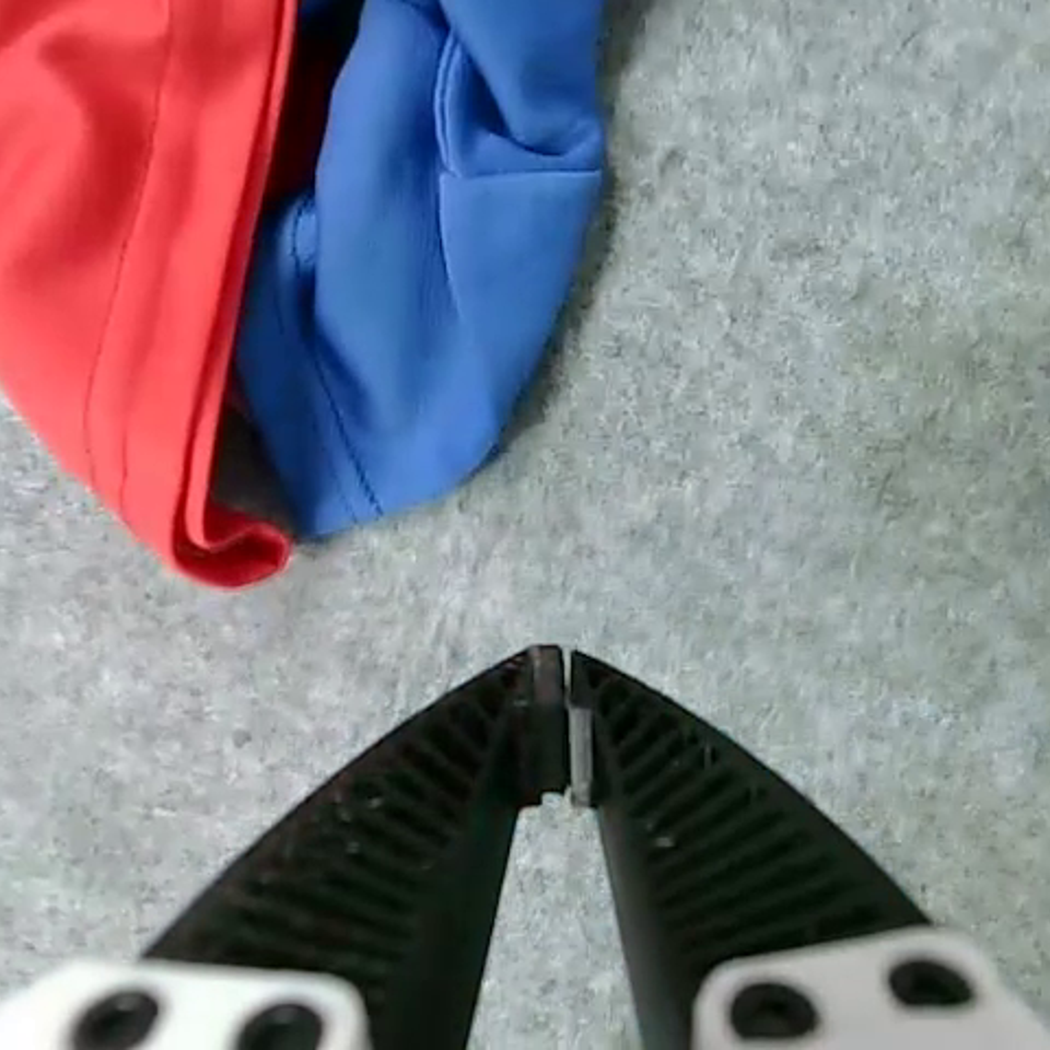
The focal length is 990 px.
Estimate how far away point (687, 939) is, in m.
0.082
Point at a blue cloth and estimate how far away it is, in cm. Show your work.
Position in the image: (407, 285)
Endpoints: (278, 211), (561, 303)
Span in pixels = sqrt((561 - 278)^2 + (303 - 211)^2) = 298 px
Physical span: about 5.8 cm
Distance = focal length * physical span / span in pixels = 990 * 5.8 / 298 = 19.3 cm
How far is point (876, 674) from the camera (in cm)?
23.3
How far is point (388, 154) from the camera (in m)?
0.190
